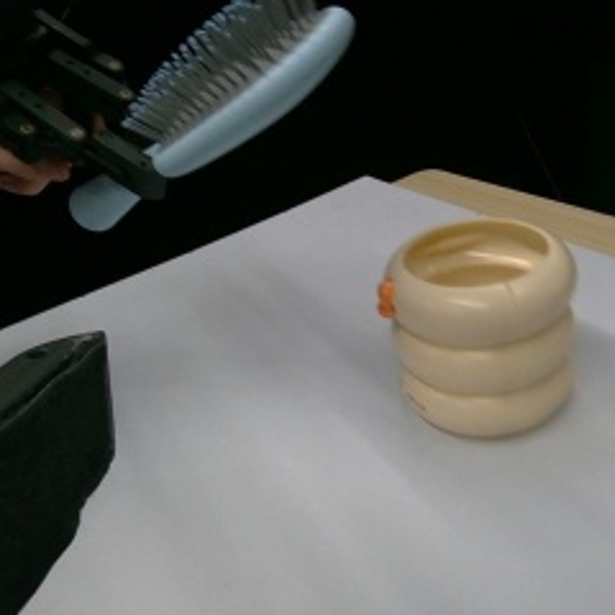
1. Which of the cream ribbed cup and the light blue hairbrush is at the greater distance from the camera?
the cream ribbed cup
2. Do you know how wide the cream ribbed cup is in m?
roughly 0.095 m
